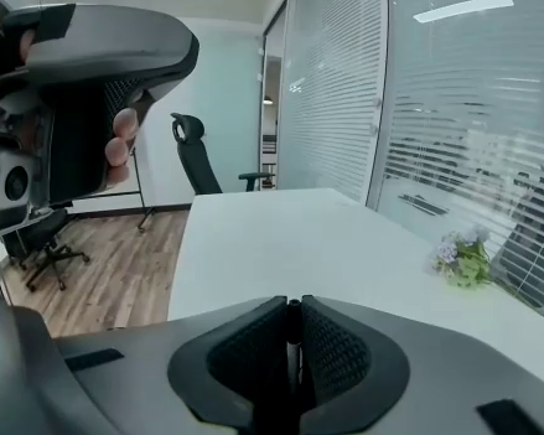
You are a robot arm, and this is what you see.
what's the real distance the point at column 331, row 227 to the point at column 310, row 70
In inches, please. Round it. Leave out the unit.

39

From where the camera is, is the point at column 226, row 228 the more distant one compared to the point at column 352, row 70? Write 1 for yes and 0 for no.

0

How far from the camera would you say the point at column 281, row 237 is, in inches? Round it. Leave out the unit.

18

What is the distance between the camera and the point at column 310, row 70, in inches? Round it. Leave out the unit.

35

